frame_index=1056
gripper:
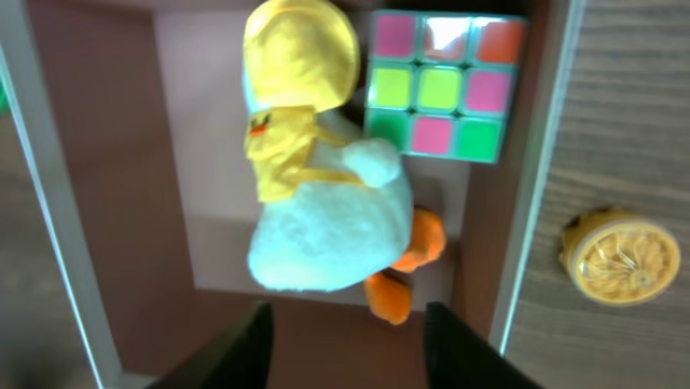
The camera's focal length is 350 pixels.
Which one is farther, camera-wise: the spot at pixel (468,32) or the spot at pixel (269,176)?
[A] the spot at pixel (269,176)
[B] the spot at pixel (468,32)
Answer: A
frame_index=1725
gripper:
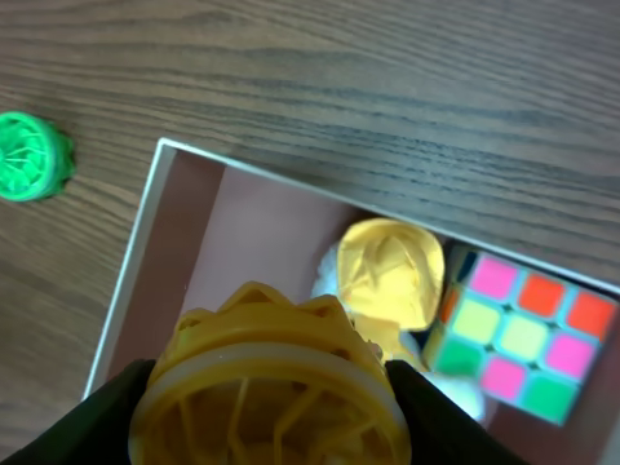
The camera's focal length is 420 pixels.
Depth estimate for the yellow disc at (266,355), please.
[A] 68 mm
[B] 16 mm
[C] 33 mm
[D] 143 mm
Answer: A
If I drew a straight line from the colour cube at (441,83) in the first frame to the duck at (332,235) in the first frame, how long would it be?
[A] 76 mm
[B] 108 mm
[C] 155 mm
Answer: A
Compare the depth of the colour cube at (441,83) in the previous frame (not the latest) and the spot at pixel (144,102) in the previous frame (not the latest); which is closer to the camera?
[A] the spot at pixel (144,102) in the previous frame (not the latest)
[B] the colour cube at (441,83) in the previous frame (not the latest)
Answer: B
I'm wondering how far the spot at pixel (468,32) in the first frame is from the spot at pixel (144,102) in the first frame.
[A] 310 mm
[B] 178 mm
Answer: B
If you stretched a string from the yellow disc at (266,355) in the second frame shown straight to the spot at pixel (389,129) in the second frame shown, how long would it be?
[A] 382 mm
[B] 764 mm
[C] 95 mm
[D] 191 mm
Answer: D
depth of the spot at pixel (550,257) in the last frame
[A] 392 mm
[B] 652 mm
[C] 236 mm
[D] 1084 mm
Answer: C
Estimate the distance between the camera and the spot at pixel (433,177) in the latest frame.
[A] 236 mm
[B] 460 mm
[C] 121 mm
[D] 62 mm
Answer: A
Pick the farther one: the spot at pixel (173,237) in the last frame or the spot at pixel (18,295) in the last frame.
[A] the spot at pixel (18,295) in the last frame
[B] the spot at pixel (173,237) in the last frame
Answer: A
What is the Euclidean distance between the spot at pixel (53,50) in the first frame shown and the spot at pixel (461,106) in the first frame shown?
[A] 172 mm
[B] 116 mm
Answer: A
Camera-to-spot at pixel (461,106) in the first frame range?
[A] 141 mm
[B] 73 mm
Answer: A
